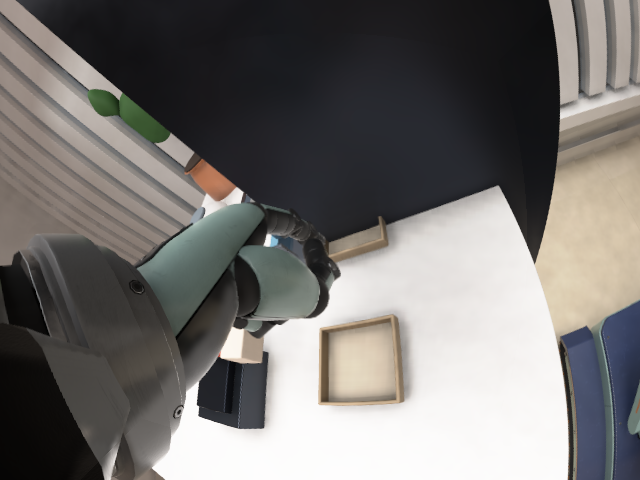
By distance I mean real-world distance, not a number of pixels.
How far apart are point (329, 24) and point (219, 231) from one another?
16.4 centimetres

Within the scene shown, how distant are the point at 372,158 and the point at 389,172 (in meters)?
0.027

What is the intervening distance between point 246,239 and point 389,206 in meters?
0.237

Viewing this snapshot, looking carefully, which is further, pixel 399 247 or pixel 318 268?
pixel 399 247

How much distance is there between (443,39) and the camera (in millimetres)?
143

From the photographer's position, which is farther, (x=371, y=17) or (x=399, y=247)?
(x=399, y=247)

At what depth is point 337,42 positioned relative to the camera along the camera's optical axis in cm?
15.5

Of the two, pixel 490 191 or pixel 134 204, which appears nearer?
pixel 490 191

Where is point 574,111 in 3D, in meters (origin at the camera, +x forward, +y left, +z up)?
(0.529, -0.884, 0.446)

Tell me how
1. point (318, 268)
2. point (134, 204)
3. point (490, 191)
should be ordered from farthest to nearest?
point (134, 204)
point (490, 191)
point (318, 268)

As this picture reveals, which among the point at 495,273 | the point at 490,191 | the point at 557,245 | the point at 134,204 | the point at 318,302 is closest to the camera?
the point at 318,302

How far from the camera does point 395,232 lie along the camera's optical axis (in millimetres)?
323

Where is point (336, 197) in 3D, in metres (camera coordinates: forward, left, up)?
(0.296, -0.019, 0.048)

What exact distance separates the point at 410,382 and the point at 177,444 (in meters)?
0.452

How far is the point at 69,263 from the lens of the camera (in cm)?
3.3

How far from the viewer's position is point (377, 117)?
20.9 cm

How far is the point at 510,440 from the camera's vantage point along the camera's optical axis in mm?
139

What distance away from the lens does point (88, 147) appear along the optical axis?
0.735m

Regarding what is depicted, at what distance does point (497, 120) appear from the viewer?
19.4cm

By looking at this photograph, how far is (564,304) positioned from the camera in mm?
618

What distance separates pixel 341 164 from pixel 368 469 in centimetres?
31.5

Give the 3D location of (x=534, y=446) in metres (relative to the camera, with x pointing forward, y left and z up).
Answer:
(0.121, -0.184, -0.177)

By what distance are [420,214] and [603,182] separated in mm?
1167
